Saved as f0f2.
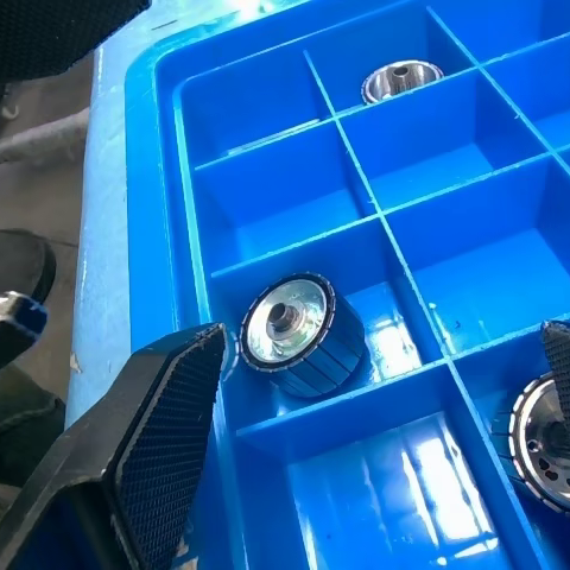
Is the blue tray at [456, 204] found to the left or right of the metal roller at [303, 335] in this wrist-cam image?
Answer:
Right.
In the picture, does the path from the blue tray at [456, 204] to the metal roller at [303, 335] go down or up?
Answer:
Down.
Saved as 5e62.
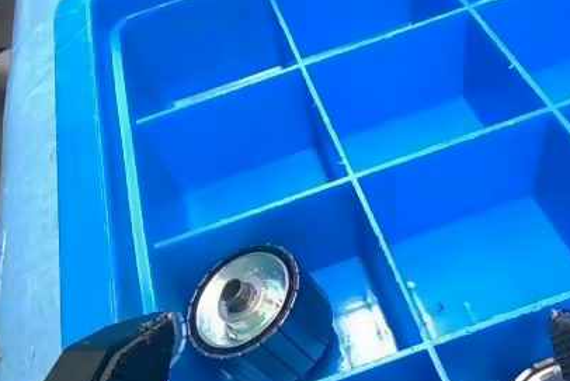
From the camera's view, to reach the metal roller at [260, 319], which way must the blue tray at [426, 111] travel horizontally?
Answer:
Left.
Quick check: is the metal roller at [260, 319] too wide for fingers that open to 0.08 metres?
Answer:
No.
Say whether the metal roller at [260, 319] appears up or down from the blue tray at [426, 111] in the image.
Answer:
Down.
